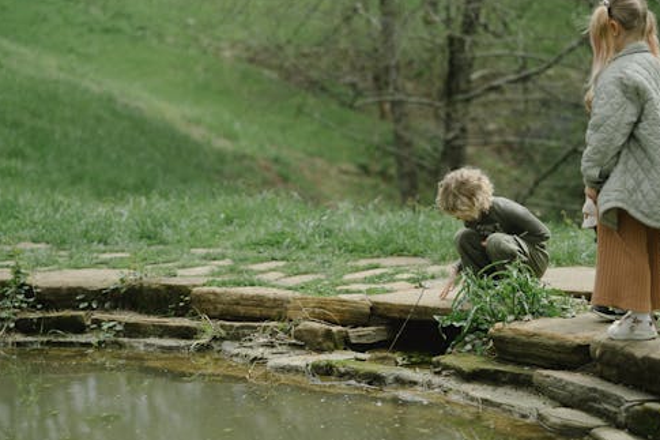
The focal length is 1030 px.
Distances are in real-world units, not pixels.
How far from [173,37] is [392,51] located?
35.4 ft

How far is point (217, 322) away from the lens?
20.6ft

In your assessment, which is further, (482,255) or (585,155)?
(482,255)

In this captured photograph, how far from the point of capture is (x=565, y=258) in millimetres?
6887

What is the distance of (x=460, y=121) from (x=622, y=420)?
31.3 ft

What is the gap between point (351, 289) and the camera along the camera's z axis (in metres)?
6.21

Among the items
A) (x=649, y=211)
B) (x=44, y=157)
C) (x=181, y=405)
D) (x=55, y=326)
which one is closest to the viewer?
(x=649, y=211)

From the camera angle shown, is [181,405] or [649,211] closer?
[649,211]

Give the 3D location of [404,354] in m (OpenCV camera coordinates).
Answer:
(0.42, 0.75, 5.72)

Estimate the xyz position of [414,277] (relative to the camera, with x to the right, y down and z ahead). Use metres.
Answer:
(0.53, 0.36, 6.49)

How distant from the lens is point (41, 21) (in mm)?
21942

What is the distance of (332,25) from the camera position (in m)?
14.4

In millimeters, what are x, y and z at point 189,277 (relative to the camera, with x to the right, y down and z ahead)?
(-925, 377, 6834)

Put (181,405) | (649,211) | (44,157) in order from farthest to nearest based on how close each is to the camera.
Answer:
(44,157) → (181,405) → (649,211)

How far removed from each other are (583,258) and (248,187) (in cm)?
961

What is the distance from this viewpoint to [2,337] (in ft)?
21.7

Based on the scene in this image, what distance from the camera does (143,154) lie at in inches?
606

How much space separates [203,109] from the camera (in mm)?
19695

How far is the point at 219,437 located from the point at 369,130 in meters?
17.9

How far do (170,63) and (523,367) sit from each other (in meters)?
17.8

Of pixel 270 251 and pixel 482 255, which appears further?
pixel 270 251

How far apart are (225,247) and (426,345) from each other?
263 centimetres

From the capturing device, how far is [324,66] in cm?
1621
